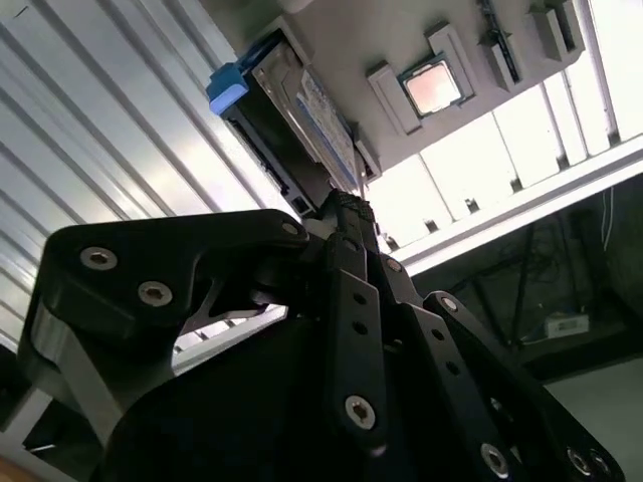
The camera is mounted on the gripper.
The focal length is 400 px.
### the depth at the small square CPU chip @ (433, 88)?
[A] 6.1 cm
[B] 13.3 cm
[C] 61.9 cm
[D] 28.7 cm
[D] 28.7 cm

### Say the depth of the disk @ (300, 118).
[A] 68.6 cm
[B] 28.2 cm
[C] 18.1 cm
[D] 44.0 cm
[C] 18.1 cm

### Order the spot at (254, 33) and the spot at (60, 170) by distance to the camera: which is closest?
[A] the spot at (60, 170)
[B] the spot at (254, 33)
[B] the spot at (254, 33)

